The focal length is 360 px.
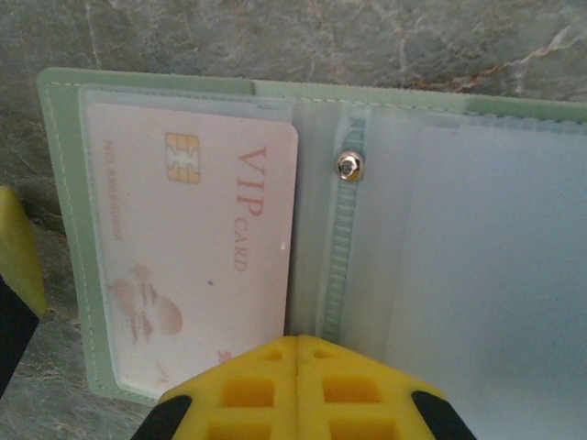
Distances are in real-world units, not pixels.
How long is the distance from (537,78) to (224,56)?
64 millimetres

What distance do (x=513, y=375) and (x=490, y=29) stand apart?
73 mm

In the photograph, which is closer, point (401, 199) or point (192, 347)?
point (401, 199)

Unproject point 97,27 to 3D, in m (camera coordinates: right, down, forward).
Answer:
(-0.051, -0.048, 0.091)

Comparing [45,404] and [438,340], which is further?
[45,404]

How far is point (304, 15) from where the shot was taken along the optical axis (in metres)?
0.07

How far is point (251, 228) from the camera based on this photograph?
90 mm

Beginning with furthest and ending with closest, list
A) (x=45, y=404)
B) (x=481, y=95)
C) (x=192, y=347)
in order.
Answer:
(x=45, y=404) → (x=192, y=347) → (x=481, y=95)

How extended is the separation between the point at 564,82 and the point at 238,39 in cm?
6.5

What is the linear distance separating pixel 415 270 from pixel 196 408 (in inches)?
2.03

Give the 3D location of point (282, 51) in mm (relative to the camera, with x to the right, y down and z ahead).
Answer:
(-3, -36, 77)

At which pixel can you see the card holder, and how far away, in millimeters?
[440,275], 78 millimeters

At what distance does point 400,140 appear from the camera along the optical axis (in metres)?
0.07

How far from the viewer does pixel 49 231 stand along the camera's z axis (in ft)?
0.40

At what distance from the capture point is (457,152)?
69 millimetres

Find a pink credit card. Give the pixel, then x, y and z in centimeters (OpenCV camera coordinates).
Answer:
(193, 257), at (-2.9, 1.1, 9.8)

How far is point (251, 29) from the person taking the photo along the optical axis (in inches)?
3.07

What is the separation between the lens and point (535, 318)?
7.4 cm

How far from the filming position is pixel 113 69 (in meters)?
0.09
